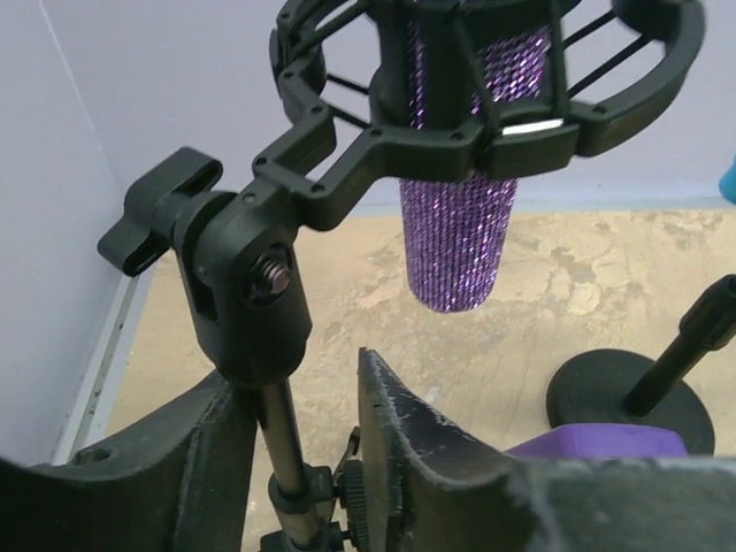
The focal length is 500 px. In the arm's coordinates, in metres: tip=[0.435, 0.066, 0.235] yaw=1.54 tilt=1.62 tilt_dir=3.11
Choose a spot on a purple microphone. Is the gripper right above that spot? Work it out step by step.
Purple microphone: at (460, 236)
Where the gripper would land: below the image
Error right in the image: about 0.051 m
Error up in the image: about 0.040 m
Image right, in the arm's axes = (cos(yaw), sin(yaw)) = (cos(1.54), sin(1.54)) = (0.031, 1.000)
Image up, in the arm's axes = (-sin(yaw), cos(yaw)) = (-1.000, 0.031)
Move = error right * image right + error up * image up = 0.051 * (0.031, 1.000) + 0.040 * (-1.000, 0.031) = (-0.038, 0.052) m
New position = tip + move = (0.435, 0.066) + (-0.038, 0.052) = (0.397, 0.118) m
Length of the move = sqrt((-0.038)^2 + 0.052^2) = 0.064 m
Lined up (within 0.02 m)? 0.064 >= 0.02, so no
